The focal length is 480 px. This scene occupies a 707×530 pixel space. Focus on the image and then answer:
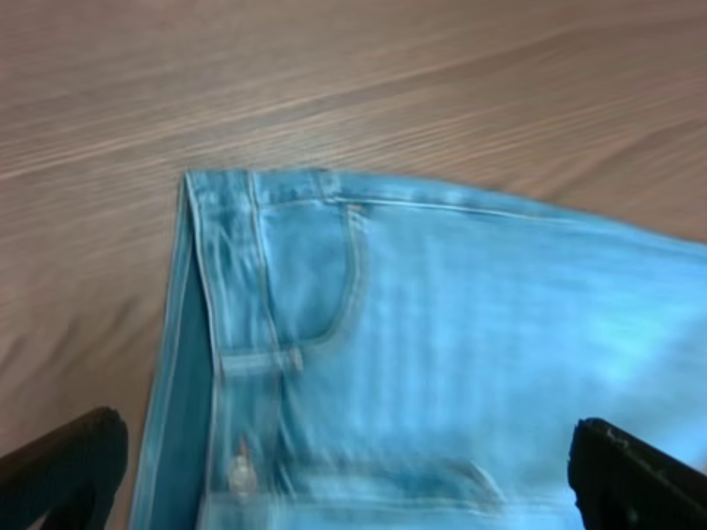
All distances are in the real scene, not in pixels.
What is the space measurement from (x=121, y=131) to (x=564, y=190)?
12.54 inches

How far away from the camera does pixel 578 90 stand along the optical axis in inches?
15.20

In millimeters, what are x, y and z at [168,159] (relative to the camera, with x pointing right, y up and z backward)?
(-115, 66, -298)

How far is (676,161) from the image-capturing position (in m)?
0.405

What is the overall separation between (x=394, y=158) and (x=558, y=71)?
16.5 cm

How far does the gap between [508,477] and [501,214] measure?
0.619ft

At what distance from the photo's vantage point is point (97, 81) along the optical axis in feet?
0.956

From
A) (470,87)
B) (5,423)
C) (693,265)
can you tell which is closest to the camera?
(5,423)

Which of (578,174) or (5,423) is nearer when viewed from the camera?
(5,423)

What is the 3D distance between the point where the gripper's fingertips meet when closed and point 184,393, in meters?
0.219

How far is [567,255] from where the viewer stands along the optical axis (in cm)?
36.7

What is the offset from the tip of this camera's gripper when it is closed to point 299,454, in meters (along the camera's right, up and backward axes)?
(-0.033, -0.085, -0.204)

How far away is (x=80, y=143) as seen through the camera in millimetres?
285

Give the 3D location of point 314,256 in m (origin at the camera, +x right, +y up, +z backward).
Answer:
(-0.026, 0.005, -0.315)

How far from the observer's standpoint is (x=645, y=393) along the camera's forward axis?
14.67 inches

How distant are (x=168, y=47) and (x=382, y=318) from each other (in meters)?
0.224

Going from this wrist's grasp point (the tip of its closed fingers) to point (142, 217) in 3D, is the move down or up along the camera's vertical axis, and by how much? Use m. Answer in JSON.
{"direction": "up", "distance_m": 0.063}

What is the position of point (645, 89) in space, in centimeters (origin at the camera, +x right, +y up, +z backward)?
(24.9, 15.0, -40.5)

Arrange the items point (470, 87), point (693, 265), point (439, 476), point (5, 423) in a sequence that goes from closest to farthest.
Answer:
1. point (5, 423)
2. point (439, 476)
3. point (470, 87)
4. point (693, 265)

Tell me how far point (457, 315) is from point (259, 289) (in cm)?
13.8

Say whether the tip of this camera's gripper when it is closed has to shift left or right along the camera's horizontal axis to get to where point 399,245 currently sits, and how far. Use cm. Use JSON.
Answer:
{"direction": "right", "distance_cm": 3.3}

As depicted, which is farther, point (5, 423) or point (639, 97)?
point (639, 97)

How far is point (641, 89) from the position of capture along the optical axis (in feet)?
1.325

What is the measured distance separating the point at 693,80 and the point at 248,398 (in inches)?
18.02

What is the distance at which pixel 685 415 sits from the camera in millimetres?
381

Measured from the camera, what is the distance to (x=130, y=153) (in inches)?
11.51
